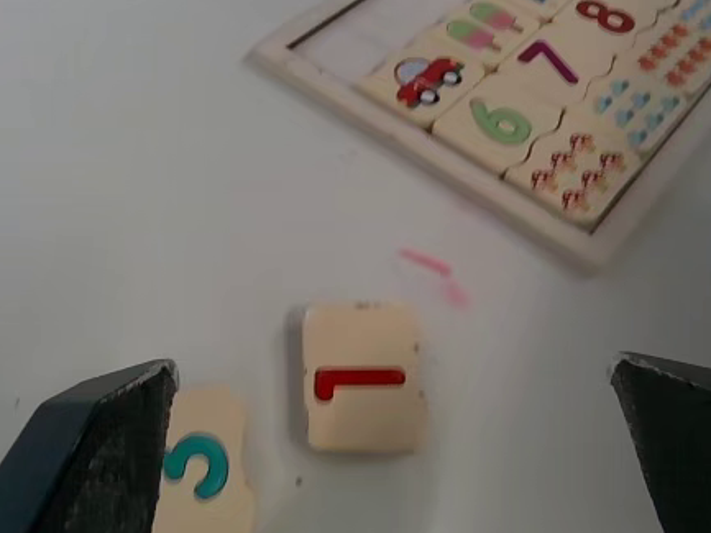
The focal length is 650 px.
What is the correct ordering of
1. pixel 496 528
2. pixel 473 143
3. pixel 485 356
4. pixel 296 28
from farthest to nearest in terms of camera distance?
pixel 296 28, pixel 473 143, pixel 485 356, pixel 496 528

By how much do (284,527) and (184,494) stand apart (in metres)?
0.021

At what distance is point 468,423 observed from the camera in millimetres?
146

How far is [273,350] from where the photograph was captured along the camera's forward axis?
153 mm

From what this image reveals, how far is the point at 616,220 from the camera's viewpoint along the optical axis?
183 millimetres

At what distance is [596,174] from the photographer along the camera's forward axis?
0.189 metres

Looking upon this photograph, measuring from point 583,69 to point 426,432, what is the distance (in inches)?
5.35

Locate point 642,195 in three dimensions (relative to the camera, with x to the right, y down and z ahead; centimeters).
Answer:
(8.1, -2.0, 18.7)

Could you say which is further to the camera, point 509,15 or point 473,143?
point 509,15

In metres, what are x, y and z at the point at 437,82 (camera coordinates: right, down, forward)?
(0.025, -0.057, 0.206)

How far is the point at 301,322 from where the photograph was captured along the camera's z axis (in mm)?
158

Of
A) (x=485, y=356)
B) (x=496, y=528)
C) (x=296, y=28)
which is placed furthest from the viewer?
(x=296, y=28)

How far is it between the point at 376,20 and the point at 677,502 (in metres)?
0.187

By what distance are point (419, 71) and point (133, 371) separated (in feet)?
0.491

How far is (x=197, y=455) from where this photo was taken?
0.132 meters

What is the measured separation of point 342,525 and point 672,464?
0.069 meters

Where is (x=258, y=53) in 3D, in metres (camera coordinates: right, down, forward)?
(-0.031, -0.069, 0.213)

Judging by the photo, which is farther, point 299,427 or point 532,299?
point 532,299

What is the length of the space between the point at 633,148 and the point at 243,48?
12.5cm

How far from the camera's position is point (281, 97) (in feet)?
0.663

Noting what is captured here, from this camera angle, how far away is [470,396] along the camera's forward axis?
15.0 centimetres

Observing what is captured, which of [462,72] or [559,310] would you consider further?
[462,72]

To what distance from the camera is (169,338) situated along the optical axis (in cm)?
15.1
